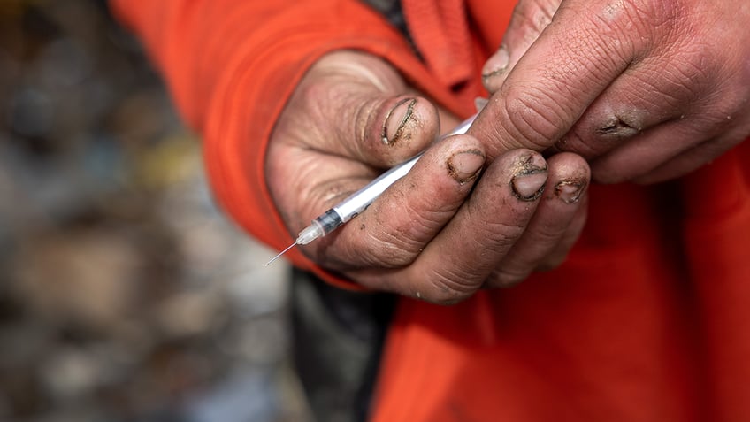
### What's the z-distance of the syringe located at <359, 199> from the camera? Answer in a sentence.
The syringe located at <359, 199> appears at a camera distance of 338 mm.

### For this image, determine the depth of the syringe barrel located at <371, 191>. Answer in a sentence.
From the lens, the syringe barrel located at <371, 191> is about 337 mm away.

